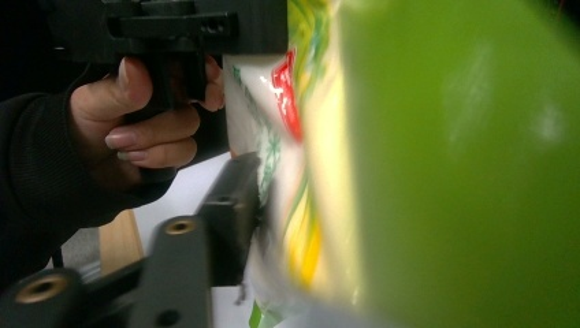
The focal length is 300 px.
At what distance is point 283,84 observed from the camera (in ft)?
0.32

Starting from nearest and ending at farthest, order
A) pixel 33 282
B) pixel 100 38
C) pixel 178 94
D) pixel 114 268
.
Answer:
pixel 33 282, pixel 100 38, pixel 178 94, pixel 114 268

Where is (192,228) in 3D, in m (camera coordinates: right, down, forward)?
(-0.030, 0.020, 0.090)

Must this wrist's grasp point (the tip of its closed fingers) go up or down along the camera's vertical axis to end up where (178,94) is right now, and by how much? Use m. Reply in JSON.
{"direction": "up", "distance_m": 0.047}

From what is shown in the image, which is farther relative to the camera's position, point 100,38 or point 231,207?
point 100,38

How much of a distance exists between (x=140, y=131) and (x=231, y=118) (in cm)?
5.7

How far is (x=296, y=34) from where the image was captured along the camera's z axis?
0.09 meters

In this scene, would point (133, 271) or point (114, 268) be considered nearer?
point (133, 271)

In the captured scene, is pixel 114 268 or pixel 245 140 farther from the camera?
pixel 114 268

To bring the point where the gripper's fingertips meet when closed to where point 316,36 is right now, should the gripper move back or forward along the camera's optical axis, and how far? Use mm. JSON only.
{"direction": "back", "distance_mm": 30}

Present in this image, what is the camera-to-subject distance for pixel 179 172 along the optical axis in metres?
0.55

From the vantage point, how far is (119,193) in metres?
0.19

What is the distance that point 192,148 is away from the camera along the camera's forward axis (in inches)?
7.75

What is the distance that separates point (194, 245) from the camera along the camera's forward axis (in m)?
0.08

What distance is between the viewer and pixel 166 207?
1.520ft

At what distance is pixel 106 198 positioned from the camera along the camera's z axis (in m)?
0.19

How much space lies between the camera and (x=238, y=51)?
0.335ft

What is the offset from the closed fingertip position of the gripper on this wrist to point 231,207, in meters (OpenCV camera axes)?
(-0.028, 0.008, -0.014)

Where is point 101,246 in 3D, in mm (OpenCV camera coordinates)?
(-271, 120, 426)

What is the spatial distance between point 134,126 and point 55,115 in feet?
0.15

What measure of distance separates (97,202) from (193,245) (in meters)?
0.14

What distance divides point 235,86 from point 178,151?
0.255 ft

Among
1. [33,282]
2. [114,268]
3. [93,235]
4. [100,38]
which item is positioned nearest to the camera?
[33,282]

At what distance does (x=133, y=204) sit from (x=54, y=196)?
0.146 feet

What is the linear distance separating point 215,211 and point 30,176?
0.487 ft

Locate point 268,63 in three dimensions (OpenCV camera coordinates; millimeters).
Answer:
(-7, -34, 102)

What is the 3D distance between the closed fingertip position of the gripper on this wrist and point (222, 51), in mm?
58
